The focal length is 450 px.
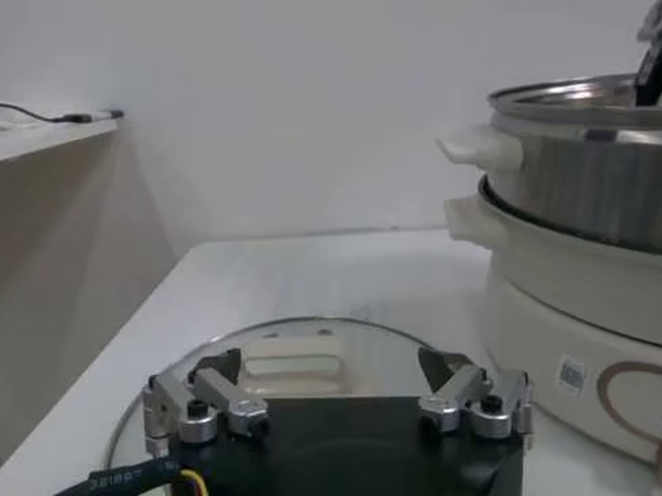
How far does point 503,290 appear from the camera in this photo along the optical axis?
0.344 meters

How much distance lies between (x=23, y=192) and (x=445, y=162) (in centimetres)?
69.0

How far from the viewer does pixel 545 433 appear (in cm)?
31.9

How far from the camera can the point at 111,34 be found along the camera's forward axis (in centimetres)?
62.8

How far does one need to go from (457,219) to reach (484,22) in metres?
0.392

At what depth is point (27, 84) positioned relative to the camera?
2.148ft

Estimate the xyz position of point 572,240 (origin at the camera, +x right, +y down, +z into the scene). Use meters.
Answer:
(0.139, -0.004, 0.265)

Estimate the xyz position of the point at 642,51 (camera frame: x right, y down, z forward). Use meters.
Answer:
(0.412, -0.260, 0.616)

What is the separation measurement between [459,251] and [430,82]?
243 millimetres

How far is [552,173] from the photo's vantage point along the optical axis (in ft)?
0.895

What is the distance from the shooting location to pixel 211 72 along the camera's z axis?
0.645m

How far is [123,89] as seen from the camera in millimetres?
656

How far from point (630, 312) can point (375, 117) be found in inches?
18.79

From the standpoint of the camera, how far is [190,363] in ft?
1.402

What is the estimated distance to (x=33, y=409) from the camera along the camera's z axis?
0.886m

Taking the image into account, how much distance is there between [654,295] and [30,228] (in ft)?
2.795

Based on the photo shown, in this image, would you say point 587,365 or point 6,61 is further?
point 6,61

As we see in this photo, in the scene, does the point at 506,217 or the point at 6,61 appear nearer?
the point at 506,217

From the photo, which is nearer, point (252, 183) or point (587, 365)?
point (587, 365)

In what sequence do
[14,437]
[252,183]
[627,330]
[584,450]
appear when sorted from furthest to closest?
1. [14,437]
2. [252,183]
3. [584,450]
4. [627,330]

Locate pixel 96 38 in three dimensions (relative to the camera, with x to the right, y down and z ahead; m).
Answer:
(-0.344, -0.306, 0.630)

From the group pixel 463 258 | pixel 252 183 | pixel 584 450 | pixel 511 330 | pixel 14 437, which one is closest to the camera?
pixel 584 450

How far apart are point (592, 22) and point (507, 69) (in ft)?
0.367
